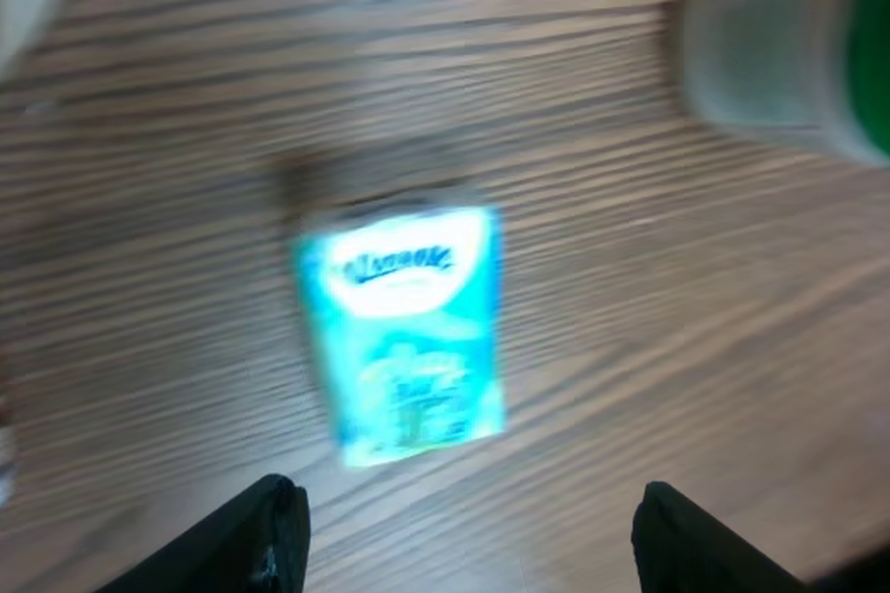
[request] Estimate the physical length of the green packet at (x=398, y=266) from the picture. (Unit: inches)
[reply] 3 in
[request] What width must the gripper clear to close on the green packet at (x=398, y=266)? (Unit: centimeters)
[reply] 5 cm
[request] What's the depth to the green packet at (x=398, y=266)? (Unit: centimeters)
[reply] 14 cm
